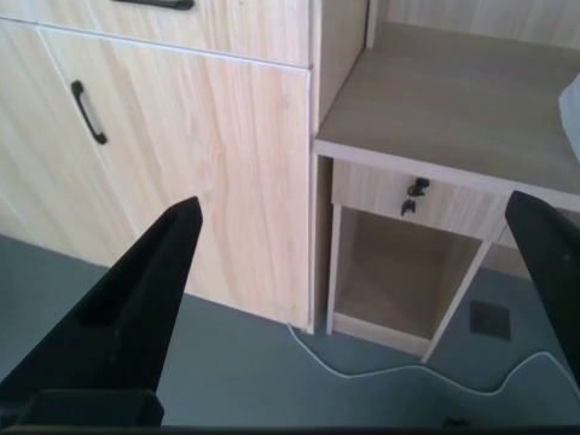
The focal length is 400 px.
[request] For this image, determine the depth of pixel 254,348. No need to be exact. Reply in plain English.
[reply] It's about 103 cm away.
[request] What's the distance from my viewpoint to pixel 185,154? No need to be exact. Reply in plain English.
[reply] It's 68 cm away.
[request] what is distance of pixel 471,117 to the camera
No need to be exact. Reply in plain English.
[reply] Pixel 471,117 sits about 60 cm away.
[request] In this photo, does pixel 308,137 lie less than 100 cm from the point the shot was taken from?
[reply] yes
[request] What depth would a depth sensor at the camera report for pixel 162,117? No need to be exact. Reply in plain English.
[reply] The depth is 64 cm.
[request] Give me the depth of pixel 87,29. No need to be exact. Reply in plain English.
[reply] It's roughly 57 cm from the lens.
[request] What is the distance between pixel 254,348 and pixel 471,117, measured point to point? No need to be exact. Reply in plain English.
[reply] Around 76 cm, point to point.
